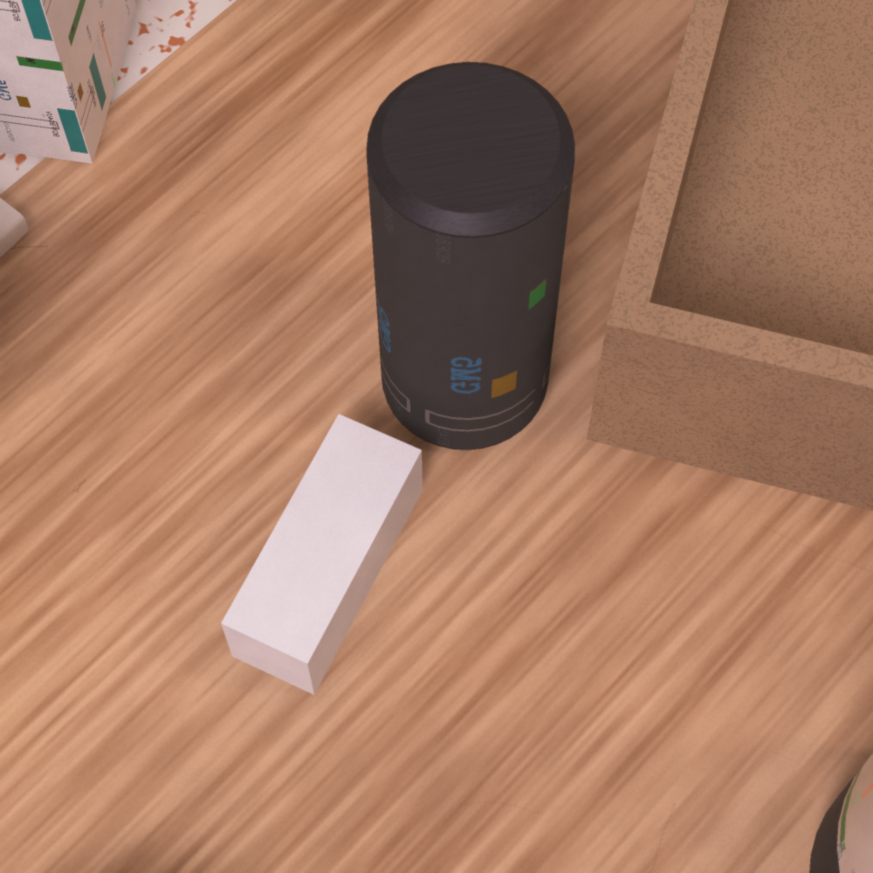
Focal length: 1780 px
Compute the depth of the surface at (141, 404) in camera coordinates.
Options: 1114 mm | 403 mm | 566 mm | 794 mm
566 mm

Using depth, how far is the surface at (624, 427) from the block @ (324, 554)?
Options: 25 mm | 209 mm | 103 mm | 51 mm
103 mm

Please compute the straight-line distance between the can @ (468, 248) and the surface at (562, 246).
Options: 64 mm | 28 mm | 42 mm
42 mm

Camera-to-can @ (468, 248) range?
Options: 446 mm | 919 mm | 1895 mm | 3906 mm
446 mm

Where along the depth axis is the block @ (324, 554), counting from the camera?
Options: 727 mm | 254 mm | 512 mm | 361 mm
512 mm

Let me check the distance from the surface at (683, 164) to the surface at (105, 327).
Options: 195 mm | 93 mm | 409 mm
195 mm

